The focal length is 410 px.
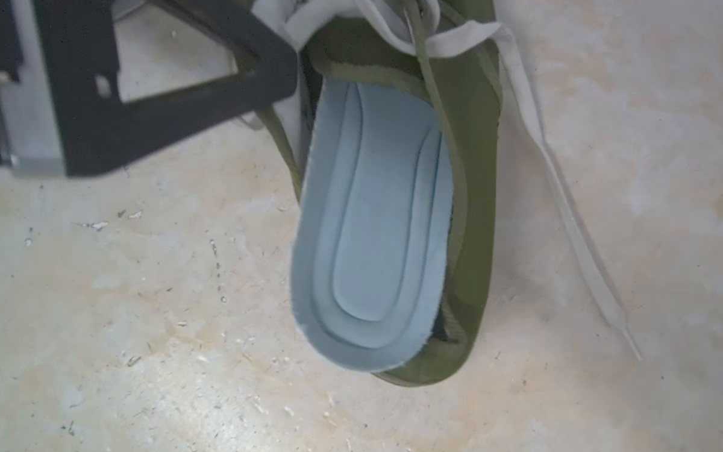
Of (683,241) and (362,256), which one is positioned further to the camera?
(683,241)

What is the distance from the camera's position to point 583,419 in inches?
7.75

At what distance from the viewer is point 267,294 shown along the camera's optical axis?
9.68 inches

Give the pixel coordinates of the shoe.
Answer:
(470, 115)

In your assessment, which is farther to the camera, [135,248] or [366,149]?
[135,248]

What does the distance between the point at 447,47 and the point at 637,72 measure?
14.7cm

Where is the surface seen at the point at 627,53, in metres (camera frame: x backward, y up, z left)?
(-0.230, 0.094, -0.157)

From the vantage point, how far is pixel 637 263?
20.7 centimetres

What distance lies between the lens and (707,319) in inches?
7.61

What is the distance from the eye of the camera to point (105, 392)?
9.99 inches

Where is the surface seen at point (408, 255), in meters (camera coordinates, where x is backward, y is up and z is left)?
(-0.165, -0.012, -0.020)

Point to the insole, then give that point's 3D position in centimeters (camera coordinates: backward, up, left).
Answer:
(380, 234), at (-16.8, -0.4, -0.9)

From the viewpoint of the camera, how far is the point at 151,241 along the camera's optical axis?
0.265 metres

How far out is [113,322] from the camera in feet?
0.854

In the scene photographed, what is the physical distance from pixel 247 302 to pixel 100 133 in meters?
0.153

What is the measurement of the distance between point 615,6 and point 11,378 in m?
0.408

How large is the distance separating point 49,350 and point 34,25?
0.228 meters

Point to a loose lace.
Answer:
[561, 190]

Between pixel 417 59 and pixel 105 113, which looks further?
pixel 417 59

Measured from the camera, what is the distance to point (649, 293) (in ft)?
0.664
